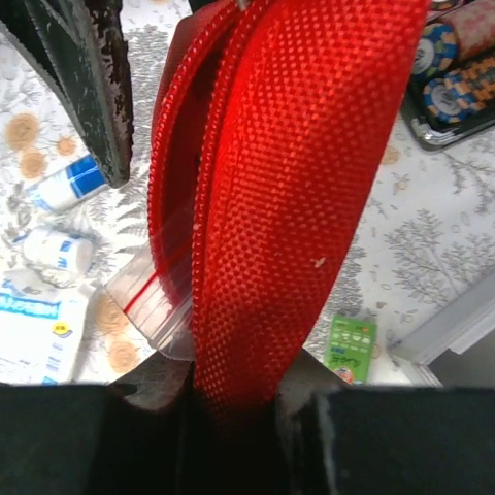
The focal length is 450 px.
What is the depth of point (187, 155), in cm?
7.9
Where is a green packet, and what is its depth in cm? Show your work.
Pixel: (345, 356)
Opposite edges: (327, 345), (371, 355)
Apparent span = √((371 - 327)² + (355 - 345)²) = 45 px
True span ≈ 3.4 cm
Depth = focal length · true span / apparent span = 450 · 3.4 / 45 = 34.0 cm
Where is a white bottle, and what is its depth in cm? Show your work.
Pixel: (57, 250)
Opposite edges: (24, 241), (93, 258)
Apparent span = √((93 - 24)² + (258 - 241)²) = 71 px
True span ≈ 6.3 cm
Depth = focal length · true span / apparent span = 450 · 6.3 / 71 = 39.9 cm
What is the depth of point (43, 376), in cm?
39.2
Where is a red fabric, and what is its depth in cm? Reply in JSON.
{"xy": [278, 103], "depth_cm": 6.0}
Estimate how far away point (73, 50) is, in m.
0.099
